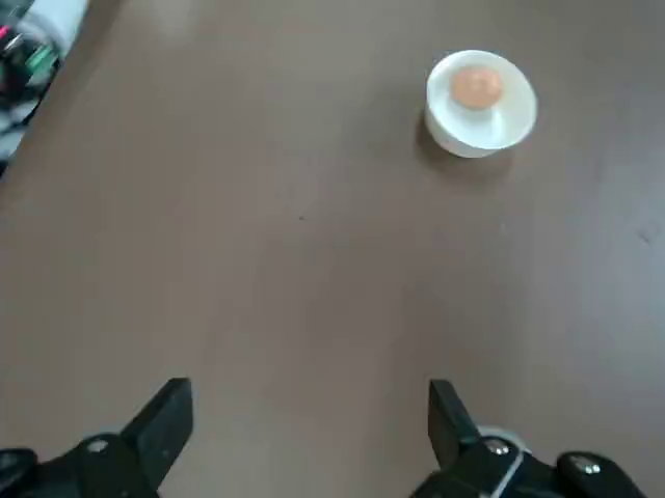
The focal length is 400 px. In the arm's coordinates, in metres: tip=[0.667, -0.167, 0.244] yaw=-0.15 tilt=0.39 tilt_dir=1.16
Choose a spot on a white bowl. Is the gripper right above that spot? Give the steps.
White bowl: pixel (455, 137)
Going straight down, the gripper lands at: (303, 367)
Offset right in the image: about 0.149 m
Offset up in the image: about 0.231 m
Image right, in the arm's axes = (cos(yaw), sin(yaw)) = (cos(-0.15), sin(-0.15)) = (0.989, -0.149)
Image up, in the arm's axes = (-sin(yaw), cos(yaw)) = (0.149, 0.989)
Move = offset right * image right + offset up * image up = 0.149 * (0.989, -0.149) + 0.231 * (0.149, 0.989) = (0.182, 0.206) m
Goal = tip + move = (0.667, -0.167) + (0.182, 0.206) = (0.849, 0.039) m
Distance to move = sqrt(0.182^2 + 0.206^2) = 0.275 m
Lined up (within 0.02 m)? 0.275 >= 0.02, so no
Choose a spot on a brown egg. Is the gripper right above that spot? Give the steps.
Brown egg: pixel (476, 85)
Going straight down, the gripper lands at: (303, 367)
Offset right in the image: about 0.179 m
Offset up in the image: about 0.298 m
Image right, in the arm's axes = (cos(yaw), sin(yaw)) = (cos(-0.15), sin(-0.15)) = (0.989, -0.149)
Image up, in the arm's axes = (-sin(yaw), cos(yaw)) = (0.149, 0.989)
Move = offset right * image right + offset up * image up = 0.179 * (0.989, -0.149) + 0.298 * (0.149, 0.989) = (0.221, 0.268) m
Goal = tip + move = (0.667, -0.167) + (0.221, 0.268) = (0.888, 0.101) m
Distance to move = sqrt(0.221^2 + 0.268^2) = 0.347 m
Lined up (within 0.02 m)? 0.347 >= 0.02, so no
